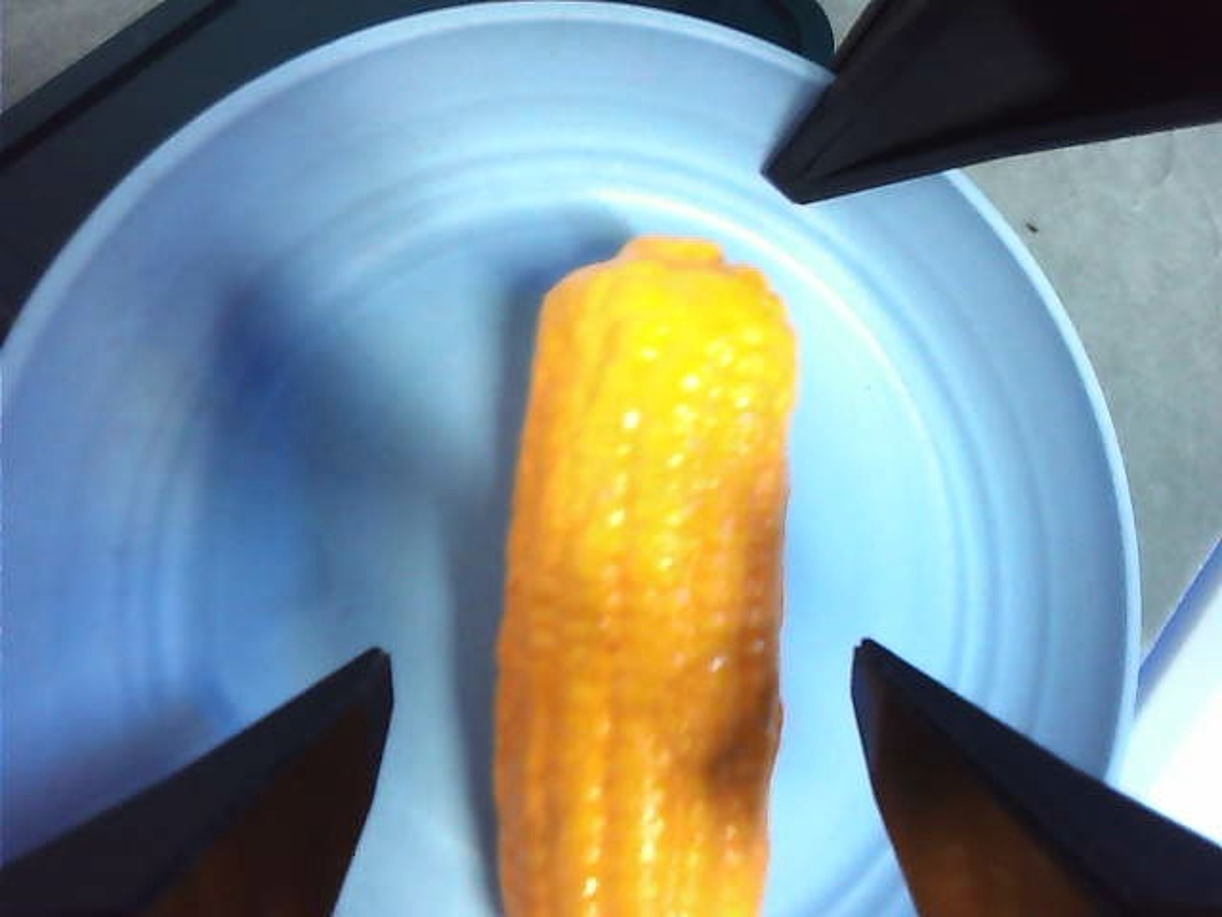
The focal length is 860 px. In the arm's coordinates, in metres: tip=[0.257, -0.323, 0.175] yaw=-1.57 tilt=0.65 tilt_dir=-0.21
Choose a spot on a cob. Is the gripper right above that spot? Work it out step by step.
Cob: at (640, 614)
Spot straight below the gripper: (606, 674)
Error right in the picture ≈ 0.005 m
Error up in the picture ≈ 0.011 m
Picture right, in the arm's axes = (cos(yaw), sin(yaw)) = (cos(-1.57), sin(-1.57)) = (0.001, -1.000)
Picture up, in the arm's axes = (-sin(yaw), cos(yaw)) = (1.000, 0.001)
Move = error right · picture right + error up · picture up = 0.005 · (0.001, -1.000) + 0.011 · (1.000, 0.001) = (0.011, -0.005) m
New position = tip + move = (0.257, -0.323) + (0.011, -0.005) = (0.268, -0.328) m
Distance to move = √(0.011² + (-0.005)²) = 0.012 m
Lined up (within 0.02 m)? 0.012 < 0.02, so yes
